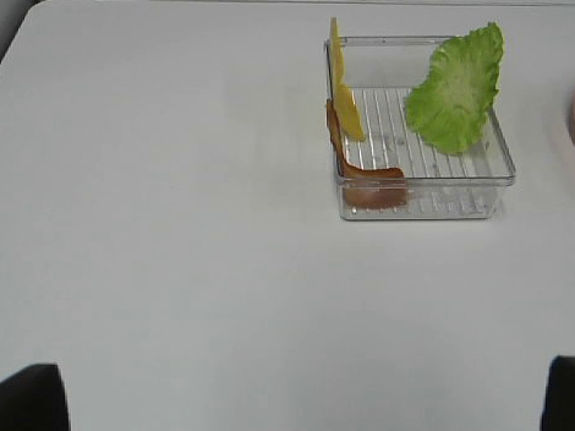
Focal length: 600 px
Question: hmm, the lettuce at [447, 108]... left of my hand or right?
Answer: Right

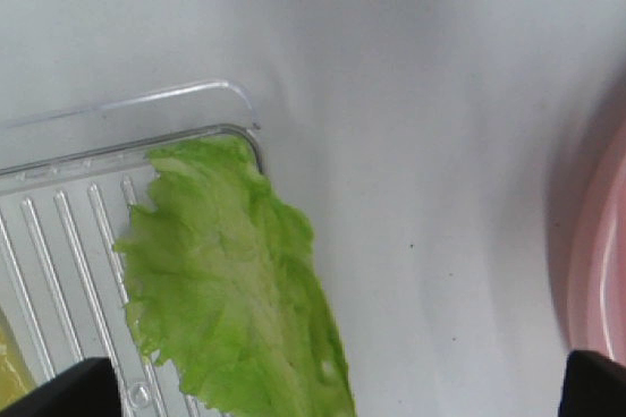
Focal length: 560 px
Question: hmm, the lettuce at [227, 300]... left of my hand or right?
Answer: Left

